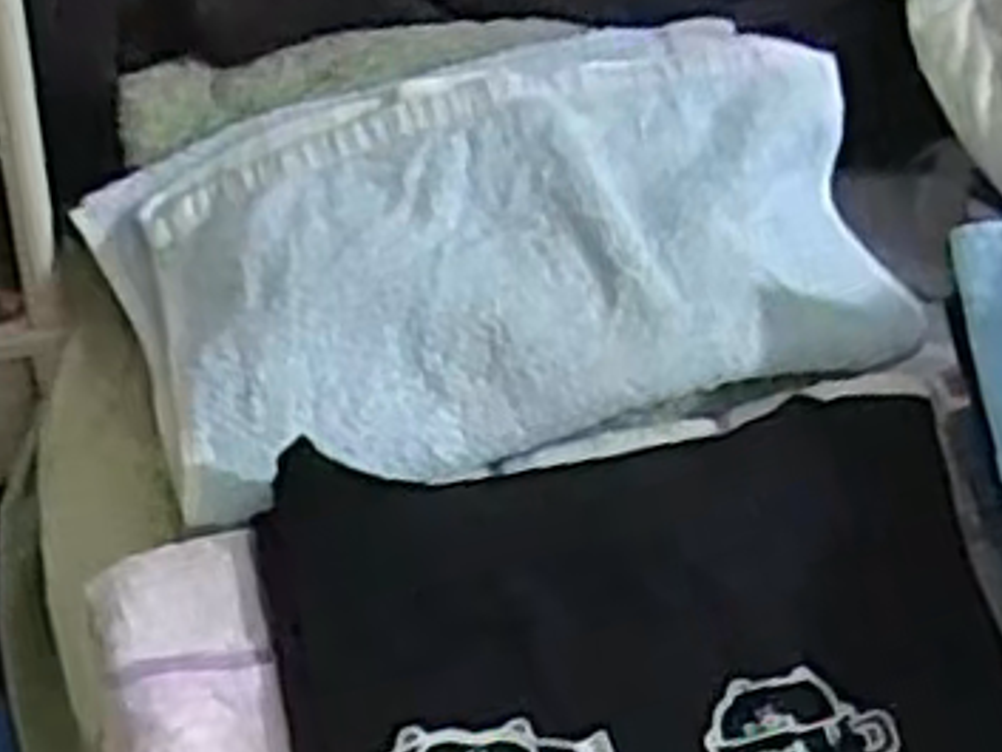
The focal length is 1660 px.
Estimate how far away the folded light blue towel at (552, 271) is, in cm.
67.3
